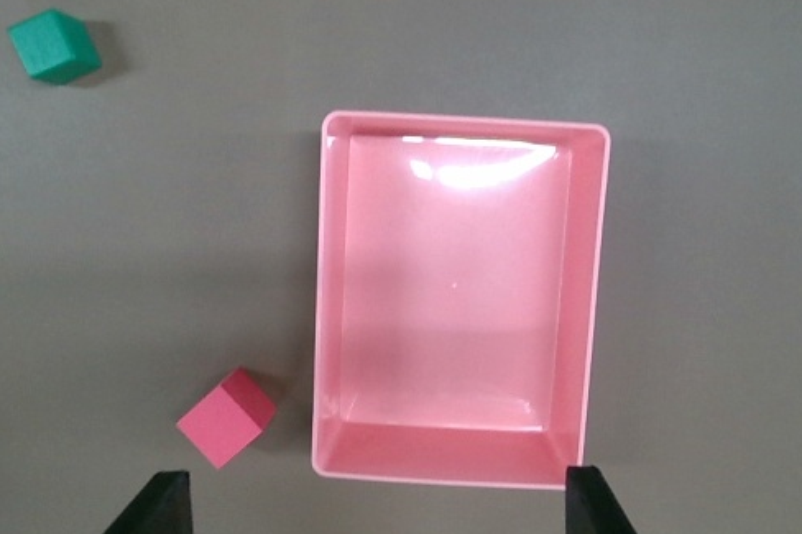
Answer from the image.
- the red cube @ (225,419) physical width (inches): 3
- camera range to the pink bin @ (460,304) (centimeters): 64
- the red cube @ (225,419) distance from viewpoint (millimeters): 601
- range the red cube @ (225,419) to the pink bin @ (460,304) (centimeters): 25
